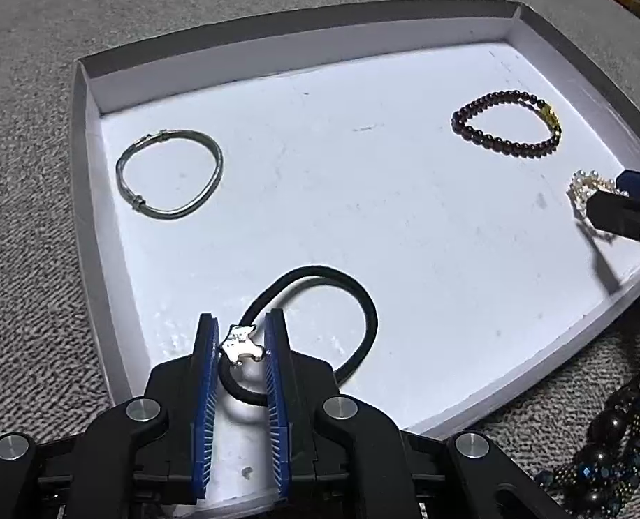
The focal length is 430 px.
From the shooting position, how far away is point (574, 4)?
46.5cm

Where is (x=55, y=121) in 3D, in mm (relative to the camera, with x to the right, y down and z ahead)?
(-142, -75, 193)

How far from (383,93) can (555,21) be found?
34.2cm

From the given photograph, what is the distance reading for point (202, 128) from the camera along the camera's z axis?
19.6cm

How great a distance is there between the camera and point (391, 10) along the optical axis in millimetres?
224

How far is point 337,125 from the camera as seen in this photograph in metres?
0.207

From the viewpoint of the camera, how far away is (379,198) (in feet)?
0.602

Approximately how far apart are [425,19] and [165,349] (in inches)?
9.34

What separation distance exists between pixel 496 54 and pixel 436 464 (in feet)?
0.934

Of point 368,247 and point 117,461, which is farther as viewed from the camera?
point 368,247

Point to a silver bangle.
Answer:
(170,174)

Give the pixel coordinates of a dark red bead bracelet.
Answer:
(509, 123)

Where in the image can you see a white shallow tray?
(104, 207)

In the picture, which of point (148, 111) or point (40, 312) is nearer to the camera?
point (40, 312)

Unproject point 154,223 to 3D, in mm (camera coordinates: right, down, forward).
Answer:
(-66, -14, 162)

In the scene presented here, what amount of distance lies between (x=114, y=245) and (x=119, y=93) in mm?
95

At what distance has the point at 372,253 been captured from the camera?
0.547 feet

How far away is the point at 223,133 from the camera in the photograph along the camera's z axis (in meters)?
0.196

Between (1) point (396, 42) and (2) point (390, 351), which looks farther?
(1) point (396, 42)

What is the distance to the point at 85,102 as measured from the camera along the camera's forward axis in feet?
0.545

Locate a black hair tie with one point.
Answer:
(355, 312)
